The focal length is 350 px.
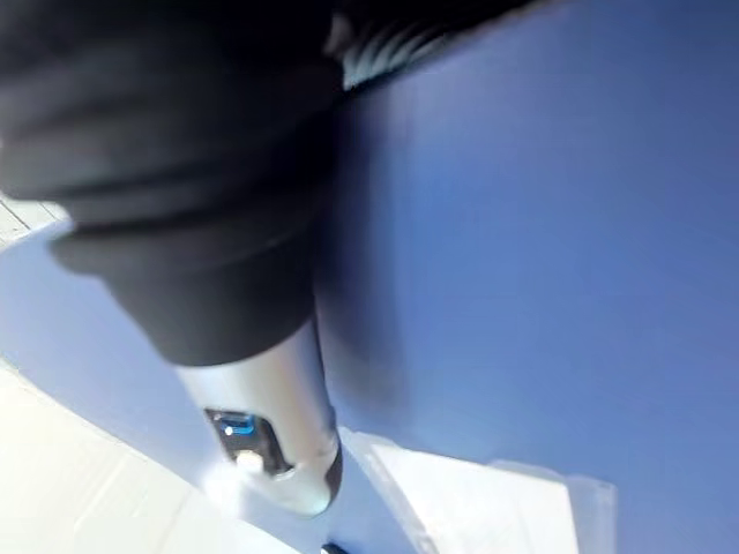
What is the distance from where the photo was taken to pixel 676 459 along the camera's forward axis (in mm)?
154

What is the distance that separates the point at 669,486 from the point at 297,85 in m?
0.236

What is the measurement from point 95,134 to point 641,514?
28.4 centimetres

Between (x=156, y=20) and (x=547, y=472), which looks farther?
(x=547, y=472)

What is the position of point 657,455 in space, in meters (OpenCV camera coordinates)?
(0.135, 0.076, 0.156)

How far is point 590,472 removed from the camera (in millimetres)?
175

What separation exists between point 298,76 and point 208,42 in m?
0.022

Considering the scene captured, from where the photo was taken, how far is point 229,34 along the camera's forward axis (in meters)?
0.083

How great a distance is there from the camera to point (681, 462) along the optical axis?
6.05 inches

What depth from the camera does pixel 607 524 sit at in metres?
0.150

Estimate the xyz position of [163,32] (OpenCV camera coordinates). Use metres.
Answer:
(-0.045, -0.059, 0.080)

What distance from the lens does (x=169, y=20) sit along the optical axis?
0.079 m

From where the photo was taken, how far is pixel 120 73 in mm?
81

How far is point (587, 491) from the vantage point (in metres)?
0.156

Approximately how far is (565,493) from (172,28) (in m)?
0.225

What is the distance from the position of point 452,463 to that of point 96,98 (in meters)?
0.224

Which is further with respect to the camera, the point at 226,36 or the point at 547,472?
the point at 547,472

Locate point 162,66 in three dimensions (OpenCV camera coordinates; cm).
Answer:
(-4.7, -5.3, 8.4)

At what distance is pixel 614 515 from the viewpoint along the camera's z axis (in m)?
0.152

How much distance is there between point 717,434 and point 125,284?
0.217m
